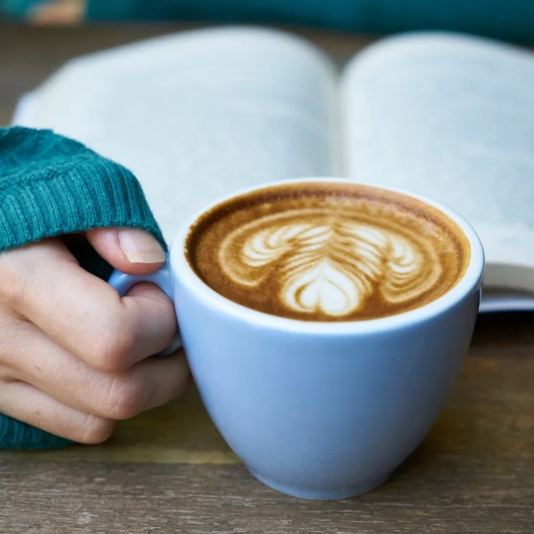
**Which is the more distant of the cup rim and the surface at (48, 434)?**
surface at (48, 434)

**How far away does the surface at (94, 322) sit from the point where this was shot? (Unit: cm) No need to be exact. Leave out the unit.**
36

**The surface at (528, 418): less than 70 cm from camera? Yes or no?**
yes

